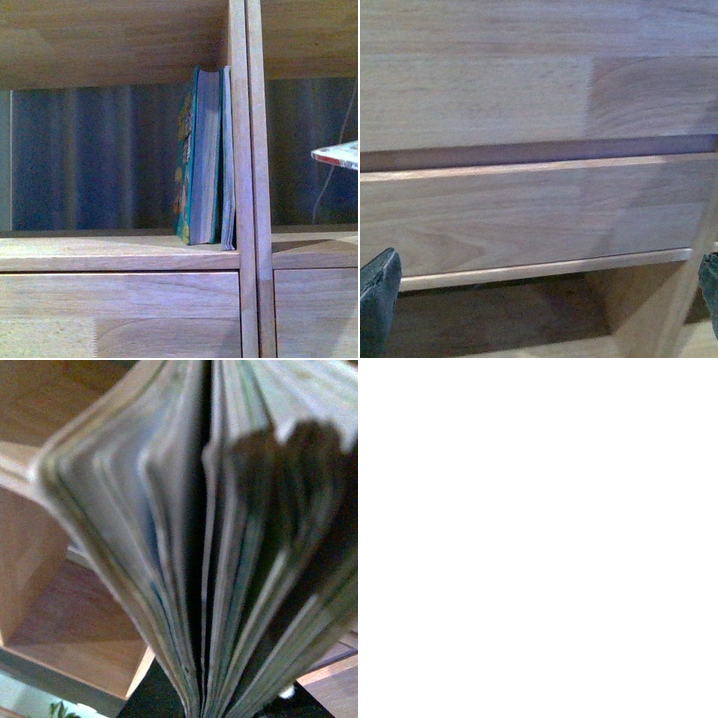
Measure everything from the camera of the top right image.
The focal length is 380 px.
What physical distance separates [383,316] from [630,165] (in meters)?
0.346

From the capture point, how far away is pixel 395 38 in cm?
28.9

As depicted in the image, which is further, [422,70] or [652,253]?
[652,253]

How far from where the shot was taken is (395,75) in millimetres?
303

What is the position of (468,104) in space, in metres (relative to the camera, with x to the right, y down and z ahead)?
(-0.063, -0.066, 0.330)

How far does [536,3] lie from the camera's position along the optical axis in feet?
0.982

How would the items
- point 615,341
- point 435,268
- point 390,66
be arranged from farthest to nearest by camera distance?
point 615,341, point 435,268, point 390,66

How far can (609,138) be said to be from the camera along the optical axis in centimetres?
38.9

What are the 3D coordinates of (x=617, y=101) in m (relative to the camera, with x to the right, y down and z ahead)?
(0.074, -0.073, 0.361)

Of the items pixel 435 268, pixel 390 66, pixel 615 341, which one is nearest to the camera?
pixel 390 66

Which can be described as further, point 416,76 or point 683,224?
point 683,224

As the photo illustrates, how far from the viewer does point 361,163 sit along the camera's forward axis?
34.4 cm

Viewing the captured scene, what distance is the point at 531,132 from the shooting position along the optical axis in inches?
14.14

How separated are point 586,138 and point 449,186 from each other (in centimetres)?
14.3

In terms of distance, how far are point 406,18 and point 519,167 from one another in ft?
0.552

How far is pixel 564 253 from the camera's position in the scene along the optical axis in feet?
1.472

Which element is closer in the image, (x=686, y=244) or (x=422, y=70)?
(x=422, y=70)

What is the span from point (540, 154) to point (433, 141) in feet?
0.352

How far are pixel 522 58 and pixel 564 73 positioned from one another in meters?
0.041

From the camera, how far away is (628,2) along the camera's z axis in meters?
0.315

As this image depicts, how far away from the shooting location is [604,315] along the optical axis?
0.796m

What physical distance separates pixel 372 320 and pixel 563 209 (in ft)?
1.111

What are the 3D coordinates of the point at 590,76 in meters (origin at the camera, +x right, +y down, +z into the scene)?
(0.047, -0.092, 0.342)
